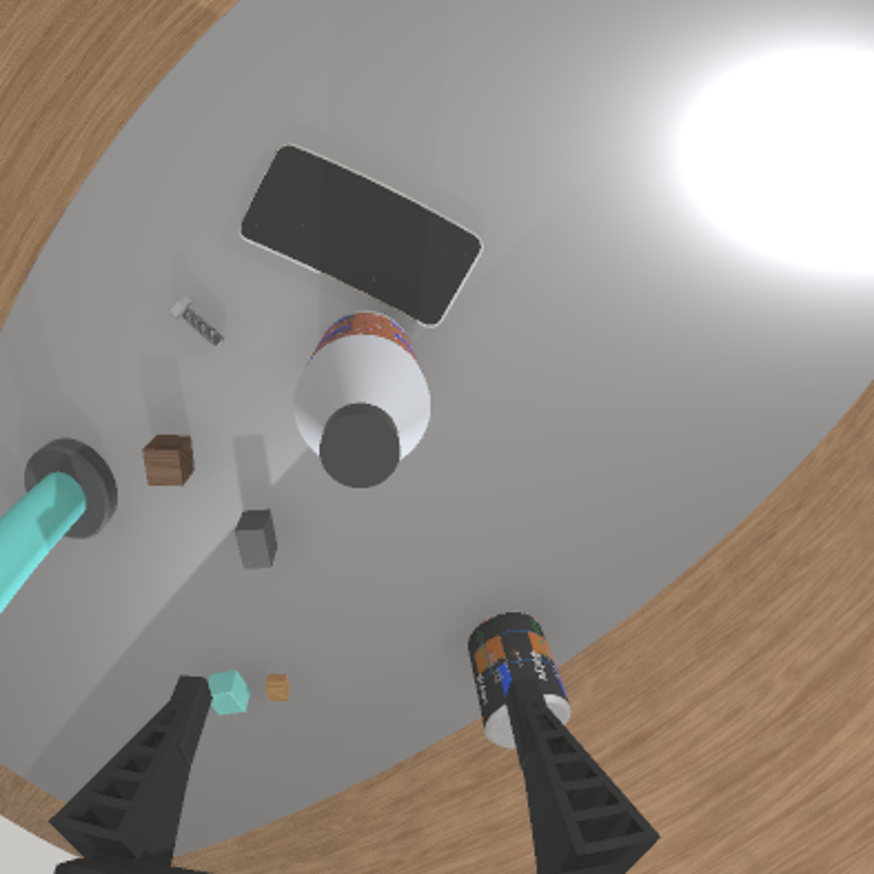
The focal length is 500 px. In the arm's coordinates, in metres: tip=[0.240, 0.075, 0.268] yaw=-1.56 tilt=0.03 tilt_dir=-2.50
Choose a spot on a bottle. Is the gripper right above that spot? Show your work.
Bottle: at (362, 380)
Going straight down, the gripper lands at: (365, 409)
Gap right in the picture ≈ 0.002 m
Gap up in the picture ≈ 0.060 m
Picture right, in the arm's axes = (cos(yaw), sin(yaw)) = (cos(-1.56), sin(-1.56)) = (0.011, -1.000)
Picture up, in the arm's axes = (-sin(yaw), cos(yaw)) = (1.000, 0.011)
Move = gap right · picture right + gap up · picture up = 0.002 · (0.011, -1.000) + 0.060 · (1.000, 0.011) = (0.060, -0.001) m
Target = tip + move = (0.240, 0.075) + (0.060, -0.001) = (0.300, 0.074) m
Distance to move = √(0.060² + (-0.001)²) = 0.060 m
Lined up (within 0.02 m)? 0.060 ≥ 0.02, so no
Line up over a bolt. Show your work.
Bolt: at (196, 320)
Going straight down, the gripper lands at: (365, 409)
Gap right in the picture ≈ -0.114 m
Gap up in the picture ≈ 0.073 m
Picture right, in the arm's axes = (cos(yaw), sin(yaw)) = (cos(-1.56), sin(-1.56)) = (0.011, -1.000)
Picture up, in the arm's axes = (-sin(yaw), cos(yaw)) = (1.000, 0.011)
Move = gap right · picture right + gap up · picture up = -0.114 · (0.011, -1.000) + 0.073 · (1.000, 0.011) = (0.072, 0.115) m
Target = tip + move = (0.240, 0.075) + (0.072, 0.115) = (0.312, 0.190) m
Distance to move = √(0.072² + 0.115²) = 0.136 m
Lined up to begin with (within 0.02 m)? 0.136 ≥ 0.02, so no
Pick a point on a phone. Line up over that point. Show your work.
Phone: at (360, 234)
Going straight down, the gripper lands at: (365, 409)
Gap right in the picture ≈ -0.001 m
Gap up in the picture ≈ 0.126 m
Picture right, in the arm's axes = (cos(yaw), sin(yaw)) = (cos(-1.56), sin(-1.56)) = (0.011, -1.000)
Picture up, in the arm's axes = (-sin(yaw), cos(yaw)) = (1.000, 0.011)
Move = gap right · picture right + gap up · picture up = -0.001 · (0.011, -1.000) + 0.126 · (1.000, 0.011) = (0.126, 0.002) m
Target = tip + move = (0.240, 0.075) + (0.126, 0.002) = (0.366, 0.077) m
Distance to move = √(0.126² + 0.002²) = 0.126 m
Lined up to begin with (within 0.02 m)? 0.126 ≥ 0.02, so no
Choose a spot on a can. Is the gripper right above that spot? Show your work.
Can: at (511, 657)
Going straight down, the gripper lands at: (365, 409)
Gap right in the picture ≈ 0.121 m
Gap up in the picture ≈ -0.192 m
Picture right, in the arm's axes = (cos(yaw), sin(yaw)) = (cos(-1.56), sin(-1.56)) = (0.011, -1.000)
Picture up, in the arm's axes = (-sin(yaw), cos(yaw)) = (1.000, 0.011)
Move = gap right · picture right + gap up · picture up = 0.121 · (0.011, -1.000) + (-0.192) · (1.000, 0.011) = (-0.191, -0.123) m
Target = tip + move = (0.240, 0.075) + (-0.191, -0.123) = (0.049, -0.048) m
Distance to move = √((-0.191)² + (-0.123)²) = 0.227 m
Lined up (within 0.02 m)? 0.227 ≥ 0.02, so no
